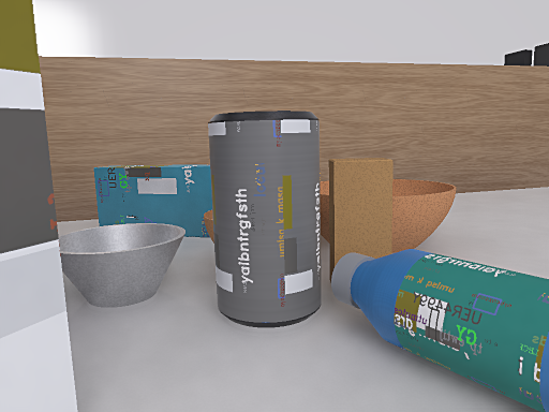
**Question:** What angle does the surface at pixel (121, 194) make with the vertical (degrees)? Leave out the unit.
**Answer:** 0

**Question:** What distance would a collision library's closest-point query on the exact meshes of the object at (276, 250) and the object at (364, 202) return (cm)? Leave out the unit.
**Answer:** 1.5

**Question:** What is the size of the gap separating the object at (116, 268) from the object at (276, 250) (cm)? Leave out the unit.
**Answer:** 3.0

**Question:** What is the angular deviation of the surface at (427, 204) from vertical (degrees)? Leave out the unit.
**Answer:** 11

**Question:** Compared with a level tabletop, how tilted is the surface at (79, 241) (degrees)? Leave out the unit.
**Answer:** 62

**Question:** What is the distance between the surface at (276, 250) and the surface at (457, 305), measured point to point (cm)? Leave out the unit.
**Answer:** 9.7

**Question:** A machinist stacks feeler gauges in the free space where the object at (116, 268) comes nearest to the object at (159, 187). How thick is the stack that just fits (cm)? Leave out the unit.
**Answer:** 13.0

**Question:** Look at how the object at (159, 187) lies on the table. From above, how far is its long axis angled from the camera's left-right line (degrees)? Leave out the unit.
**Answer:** 16

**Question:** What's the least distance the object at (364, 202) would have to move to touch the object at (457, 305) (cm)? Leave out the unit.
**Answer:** 2.8

